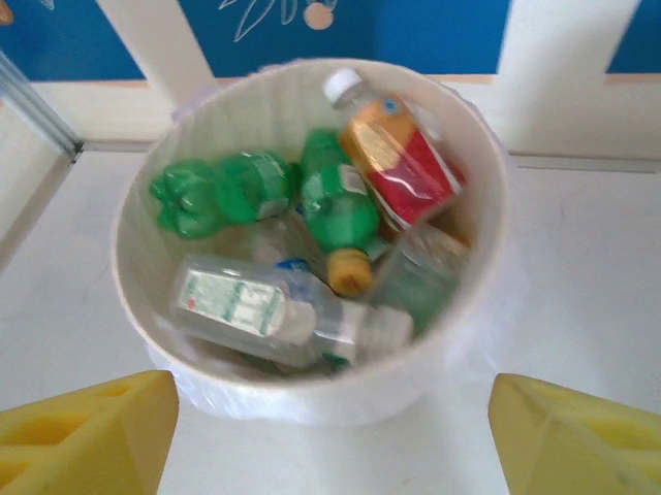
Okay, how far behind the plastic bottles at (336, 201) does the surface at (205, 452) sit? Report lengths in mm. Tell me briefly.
Just about 166 millimeters.
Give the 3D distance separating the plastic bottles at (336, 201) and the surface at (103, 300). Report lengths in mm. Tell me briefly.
Somewhere around 474 millimeters.
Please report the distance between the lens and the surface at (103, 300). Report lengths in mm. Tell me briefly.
Close to 610 millimeters.
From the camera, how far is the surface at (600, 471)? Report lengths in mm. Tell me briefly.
Depth: 58 millimeters.
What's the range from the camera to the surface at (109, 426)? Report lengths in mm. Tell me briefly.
I'd say 68 millimeters.
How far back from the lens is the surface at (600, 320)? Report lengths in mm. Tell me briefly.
Depth: 474 millimeters.
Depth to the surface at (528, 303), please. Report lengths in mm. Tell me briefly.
It's roughly 499 millimeters from the lens.
